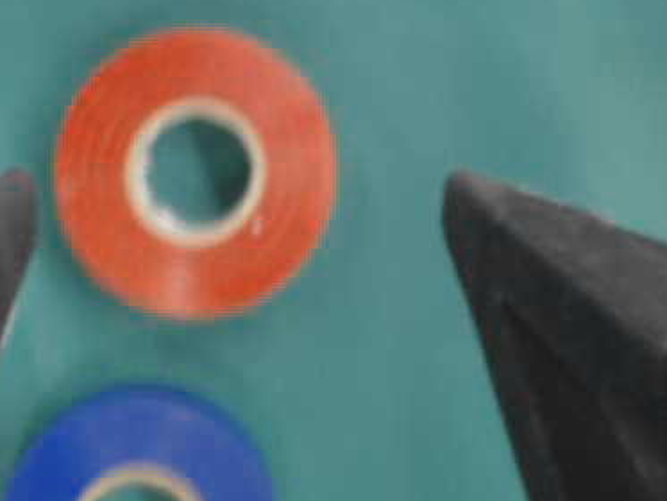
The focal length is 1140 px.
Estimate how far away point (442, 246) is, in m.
0.32
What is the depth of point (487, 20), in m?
0.32
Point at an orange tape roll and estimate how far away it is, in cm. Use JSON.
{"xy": [177, 269], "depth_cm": 30.5}
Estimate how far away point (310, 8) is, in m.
0.32
